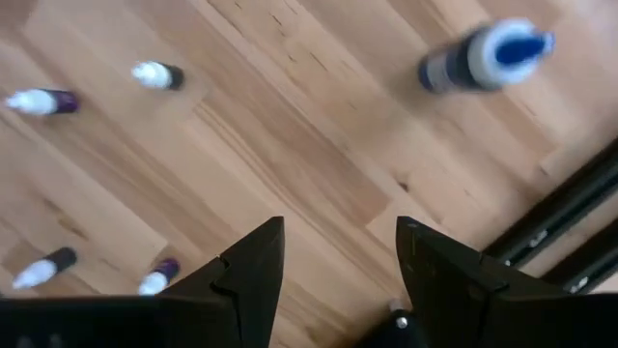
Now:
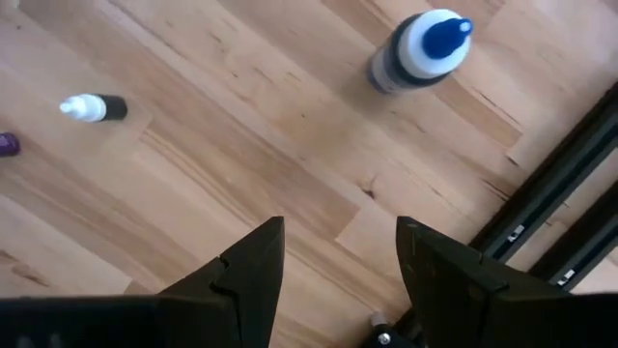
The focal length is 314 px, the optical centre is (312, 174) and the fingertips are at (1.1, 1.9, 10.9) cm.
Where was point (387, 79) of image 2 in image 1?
[446, 81]
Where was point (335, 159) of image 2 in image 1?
[376, 150]
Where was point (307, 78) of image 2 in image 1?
[360, 69]
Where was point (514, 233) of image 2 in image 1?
[536, 239]
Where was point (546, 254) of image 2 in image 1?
[562, 262]
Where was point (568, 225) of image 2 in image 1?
[587, 237]
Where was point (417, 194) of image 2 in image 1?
[449, 192]
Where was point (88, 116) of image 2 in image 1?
[154, 83]
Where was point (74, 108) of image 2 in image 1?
[145, 74]
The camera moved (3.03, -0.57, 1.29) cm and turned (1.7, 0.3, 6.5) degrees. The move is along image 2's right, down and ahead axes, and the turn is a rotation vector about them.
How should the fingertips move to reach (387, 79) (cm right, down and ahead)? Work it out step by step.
In image 1: (446, 81)
Lens distortion: small
With the camera's turn undone = (446, 81) rotated by (-1.7, -0.3, -6.5) degrees = (432, 77)
Parallax in x = 432 - 387 = 45 px
Pixels from centre = 432 - 312 = 120 px
Depth = (focal length · move right - pixels from centre · move ahead) / parallax = (314 · 3.03 - 120 · 1.29) / 45 = (951.42 - 154.8) / 45 = 796.62 / 45 = 17.7 cm
Right of the camera = (x - centre x) · depth / focal length = (387 - 312) · 17.7 / 314 = 4.2 cm
Down from the camera = (y - centre y) · depth / focal length = (79 - 174) · 17.7 / 314 = -5.4 cm
Offset = (right, down, depth) - fingertips = (4.2, -5.4, 17.7) - (1.1, 1.9, 10.9) = (3.1, -7.3, 6.8) cm
Would the fingertips close on that exact spot? no
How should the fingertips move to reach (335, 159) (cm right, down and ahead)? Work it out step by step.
In image 1: (376, 150)
Lens distortion: small
With the camera's turn undone = (376, 150) rotated by (-1.7, -0.3, -6.5) degrees = (372, 152)
Parallax in x = 372 - 335 = 37 px
Pixels from centre = 372 - 312 = 60 px
Depth = (focal length · move right - pixels from centre · move ahead) / parallax = (314 · 3.03 - 60 · 1.29) / 37 = (951.42 - 77.4) / 37 = 874.02 / 37 = 23.6 cm
Right of the camera = (x - centre x) · depth / focal length = (335 - 312) · 23.6 / 314 = 1.7 cm
Down from the camera = (y - centre y) · depth / focal length = (159 - 174) · 23.6 / 314 = -1.1 cm
Offset = (right, down, depth) - fingertips = (1.7, -1.1, 23.6) - (1.1, 1.9, 10.9) = (0.6, -3.0, 12.7) cm
Would the fingertips close on that exact spot? no
